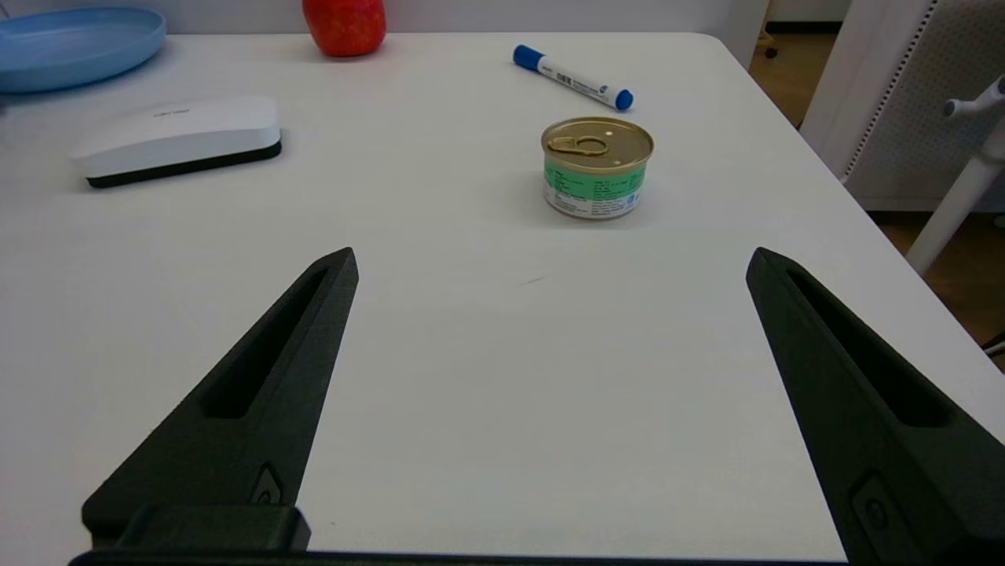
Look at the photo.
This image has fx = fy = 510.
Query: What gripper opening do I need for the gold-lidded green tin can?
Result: 6.7 cm.
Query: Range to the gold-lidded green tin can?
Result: 32.8 cm.
